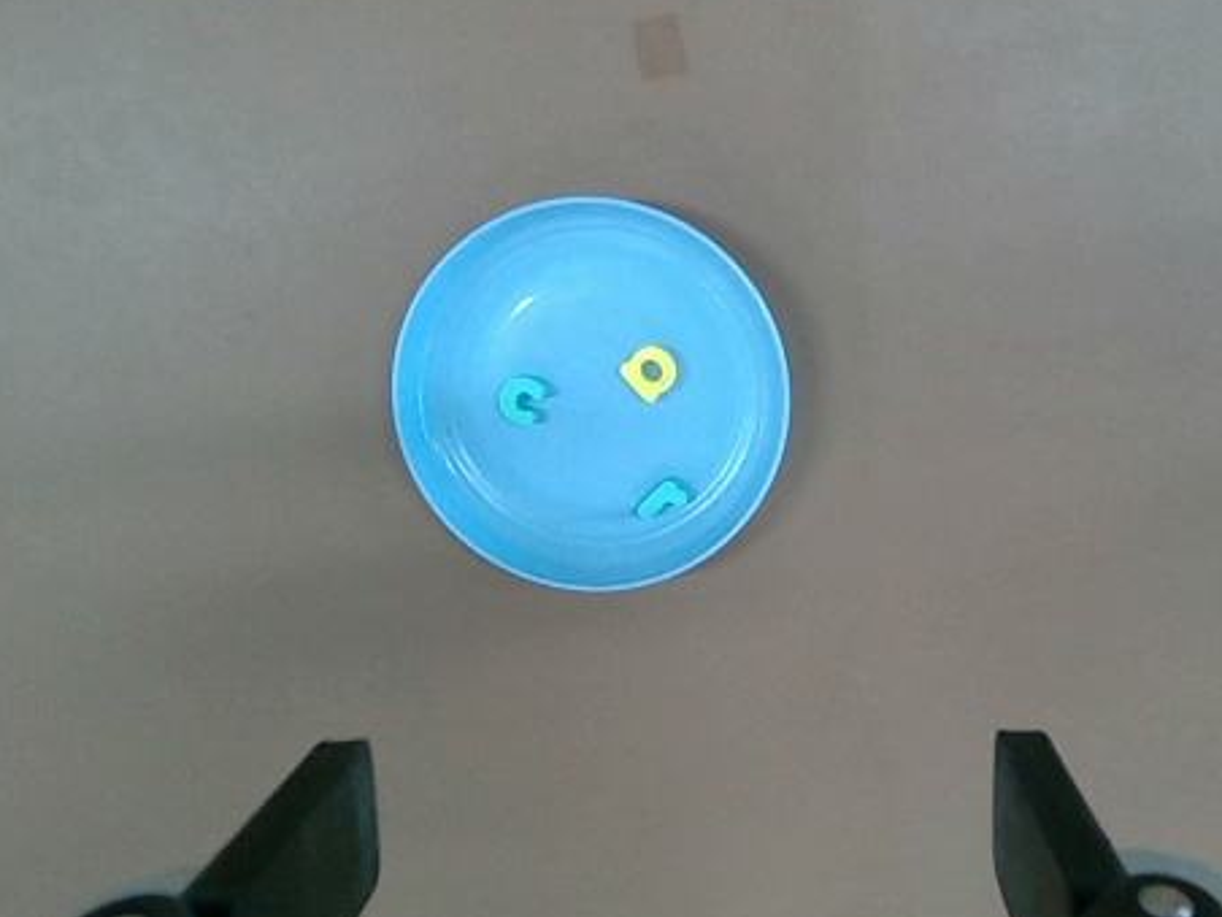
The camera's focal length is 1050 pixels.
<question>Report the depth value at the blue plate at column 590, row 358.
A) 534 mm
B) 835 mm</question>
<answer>A)</answer>
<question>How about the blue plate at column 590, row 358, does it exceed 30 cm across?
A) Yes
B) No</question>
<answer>B)</answer>
